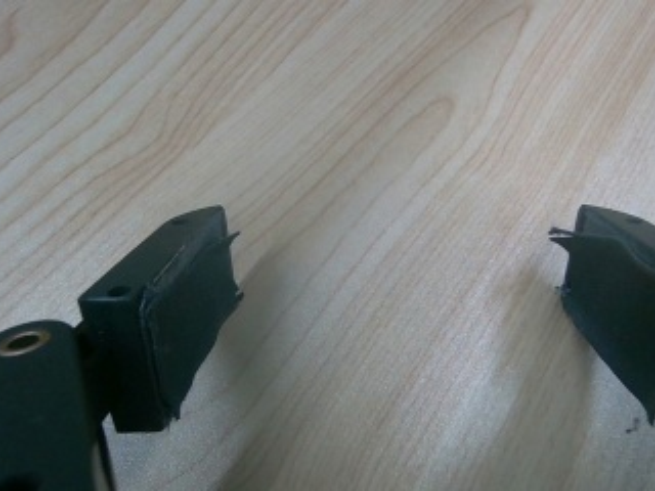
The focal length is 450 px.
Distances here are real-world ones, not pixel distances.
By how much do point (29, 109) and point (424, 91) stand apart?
0.116 m

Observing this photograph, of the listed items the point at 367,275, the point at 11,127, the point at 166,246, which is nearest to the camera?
the point at 166,246

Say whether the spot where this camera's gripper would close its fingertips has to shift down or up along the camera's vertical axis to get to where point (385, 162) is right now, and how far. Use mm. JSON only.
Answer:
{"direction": "up", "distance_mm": 25}

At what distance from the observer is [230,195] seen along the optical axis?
0.121 m

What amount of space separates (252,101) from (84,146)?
0.158ft

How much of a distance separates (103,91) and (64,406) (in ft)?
0.366

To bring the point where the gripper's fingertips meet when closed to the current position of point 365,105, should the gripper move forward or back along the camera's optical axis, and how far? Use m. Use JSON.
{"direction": "forward", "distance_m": 0.019}

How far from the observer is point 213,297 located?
8.5cm

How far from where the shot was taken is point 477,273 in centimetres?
10.7

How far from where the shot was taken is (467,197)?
0.378 feet

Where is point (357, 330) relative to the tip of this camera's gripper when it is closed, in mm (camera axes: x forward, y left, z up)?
(-6, 13, -18)

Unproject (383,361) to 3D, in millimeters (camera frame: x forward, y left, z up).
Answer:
(101, -13, -26)

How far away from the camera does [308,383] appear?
0.100 meters

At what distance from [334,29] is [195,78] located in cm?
4.6

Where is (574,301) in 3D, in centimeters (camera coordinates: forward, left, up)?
(9.3, -5.4, -1.2)

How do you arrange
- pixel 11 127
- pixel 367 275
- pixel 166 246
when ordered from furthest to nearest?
1. pixel 11 127
2. pixel 367 275
3. pixel 166 246

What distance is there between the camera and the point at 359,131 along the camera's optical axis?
12.6 cm

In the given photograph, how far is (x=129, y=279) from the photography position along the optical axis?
0.229ft

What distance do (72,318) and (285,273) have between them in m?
0.051

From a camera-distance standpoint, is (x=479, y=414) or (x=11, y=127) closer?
(x=479, y=414)

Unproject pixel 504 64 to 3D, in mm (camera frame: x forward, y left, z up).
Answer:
(132, -54, 56)

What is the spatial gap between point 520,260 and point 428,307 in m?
0.027

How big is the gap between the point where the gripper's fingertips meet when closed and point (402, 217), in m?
0.010

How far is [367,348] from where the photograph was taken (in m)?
0.102

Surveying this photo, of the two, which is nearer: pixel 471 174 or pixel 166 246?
pixel 166 246

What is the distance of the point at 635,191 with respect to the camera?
11.2cm

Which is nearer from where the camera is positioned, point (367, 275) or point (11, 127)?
point (367, 275)
